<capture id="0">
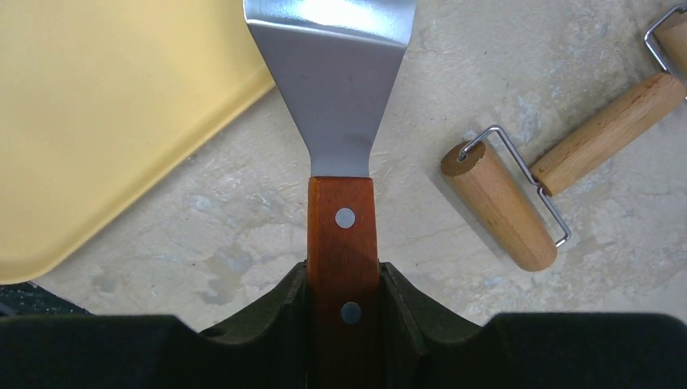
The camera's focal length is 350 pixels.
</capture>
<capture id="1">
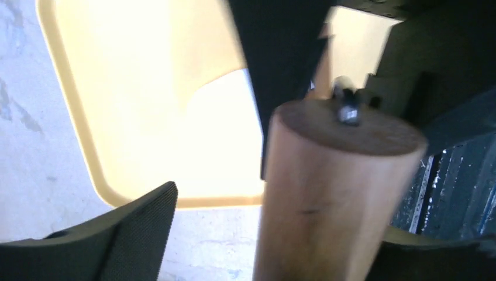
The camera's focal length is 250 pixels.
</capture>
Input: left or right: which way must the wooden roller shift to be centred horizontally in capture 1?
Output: Left.
